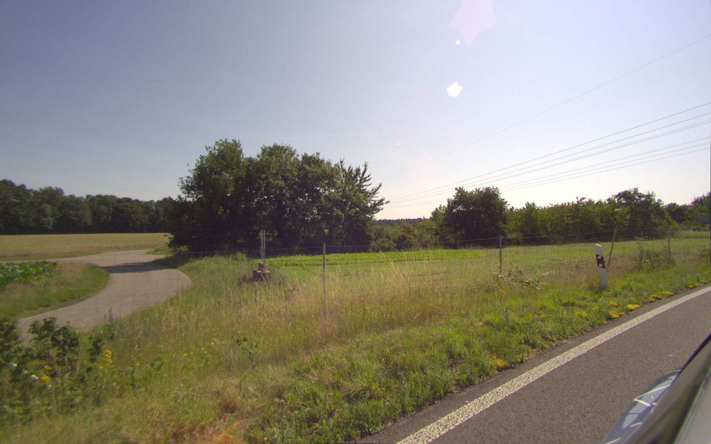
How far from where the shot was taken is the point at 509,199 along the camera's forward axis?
44.8 meters

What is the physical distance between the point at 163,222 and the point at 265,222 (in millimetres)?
8405

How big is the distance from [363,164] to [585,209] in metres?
35.1

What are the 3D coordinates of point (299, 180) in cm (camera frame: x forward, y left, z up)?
(2843, 393, 275)

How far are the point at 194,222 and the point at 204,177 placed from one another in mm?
3370

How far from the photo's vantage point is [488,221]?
46.8 meters

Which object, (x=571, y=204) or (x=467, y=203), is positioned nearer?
(x=467, y=203)

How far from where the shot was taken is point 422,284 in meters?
15.9

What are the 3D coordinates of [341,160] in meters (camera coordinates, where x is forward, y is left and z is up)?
(36.78, 0.87, 5.51)

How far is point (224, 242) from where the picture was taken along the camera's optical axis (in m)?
27.0

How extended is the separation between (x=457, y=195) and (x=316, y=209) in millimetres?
23106

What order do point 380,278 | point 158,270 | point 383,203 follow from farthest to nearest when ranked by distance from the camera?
point 383,203, point 158,270, point 380,278

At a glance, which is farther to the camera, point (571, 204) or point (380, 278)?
point (571, 204)

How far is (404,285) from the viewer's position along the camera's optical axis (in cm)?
1596

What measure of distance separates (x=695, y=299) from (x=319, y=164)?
2744 centimetres

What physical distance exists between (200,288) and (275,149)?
2096 cm

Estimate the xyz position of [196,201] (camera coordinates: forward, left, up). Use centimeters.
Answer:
(2636, 1106, 113)

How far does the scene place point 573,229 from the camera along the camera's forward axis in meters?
51.7

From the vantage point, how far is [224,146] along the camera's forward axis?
28501 millimetres

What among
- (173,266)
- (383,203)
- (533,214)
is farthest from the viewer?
(533,214)

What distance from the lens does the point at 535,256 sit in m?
29.6

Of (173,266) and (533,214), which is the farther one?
(533,214)

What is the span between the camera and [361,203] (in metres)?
35.4
